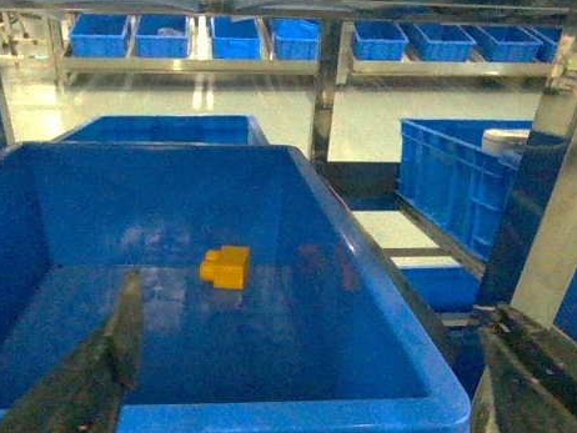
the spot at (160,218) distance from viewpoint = 65.8 cm
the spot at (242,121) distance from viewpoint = 105.1 cm
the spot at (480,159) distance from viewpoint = 76.7 cm
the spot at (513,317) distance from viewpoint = 9.4 cm
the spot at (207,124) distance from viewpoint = 106.2 cm
